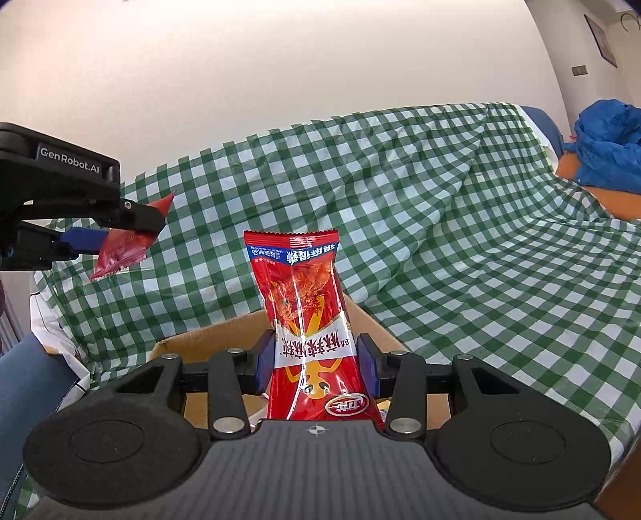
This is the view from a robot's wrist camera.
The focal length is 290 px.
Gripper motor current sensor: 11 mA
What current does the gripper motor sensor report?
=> 11 mA
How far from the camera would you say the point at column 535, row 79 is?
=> 1.056 m
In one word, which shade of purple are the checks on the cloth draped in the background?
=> Green
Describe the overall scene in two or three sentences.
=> A black gripper holds a shiny red snack bag in front of a cardboard box. Behind it, a green and white checked cloth is draped over furniture against a pale wall. At the left, another black gripper holds a second red packet.
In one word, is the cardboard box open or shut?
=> Open
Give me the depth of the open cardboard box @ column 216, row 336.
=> 0.408 m
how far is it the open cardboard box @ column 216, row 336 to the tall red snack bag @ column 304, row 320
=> 0.310 m
